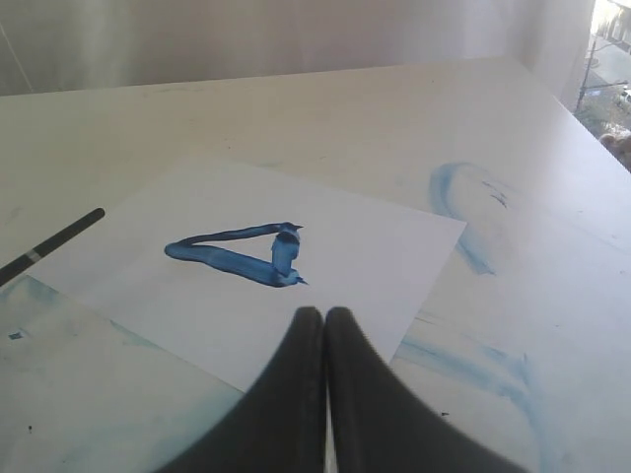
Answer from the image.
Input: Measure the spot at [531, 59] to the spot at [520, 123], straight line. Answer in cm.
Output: Looks like 28.6cm.
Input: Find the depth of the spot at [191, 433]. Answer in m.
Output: The spot at [191, 433] sits about 0.270m away.
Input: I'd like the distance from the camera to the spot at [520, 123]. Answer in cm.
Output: That's 53.0cm.
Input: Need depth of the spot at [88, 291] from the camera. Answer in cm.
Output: Roughly 37.0cm from the viewpoint.
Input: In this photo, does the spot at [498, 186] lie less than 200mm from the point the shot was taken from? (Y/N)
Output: N
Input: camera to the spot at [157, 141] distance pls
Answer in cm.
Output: It's 56.9cm away.
